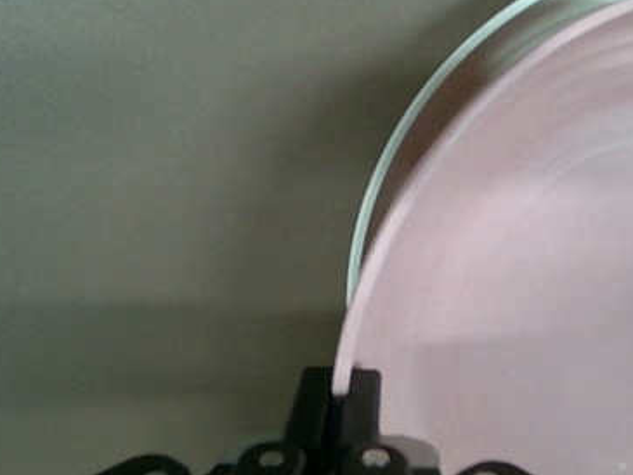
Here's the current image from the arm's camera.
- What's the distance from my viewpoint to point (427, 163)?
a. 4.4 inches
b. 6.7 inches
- b
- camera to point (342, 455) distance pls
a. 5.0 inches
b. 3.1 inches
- a
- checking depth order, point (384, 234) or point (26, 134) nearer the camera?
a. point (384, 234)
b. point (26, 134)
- a
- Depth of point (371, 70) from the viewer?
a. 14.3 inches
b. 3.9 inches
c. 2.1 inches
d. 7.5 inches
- d
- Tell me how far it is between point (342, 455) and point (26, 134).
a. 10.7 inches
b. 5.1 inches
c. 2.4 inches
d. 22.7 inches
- b
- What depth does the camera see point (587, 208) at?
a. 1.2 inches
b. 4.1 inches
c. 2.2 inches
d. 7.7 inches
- d
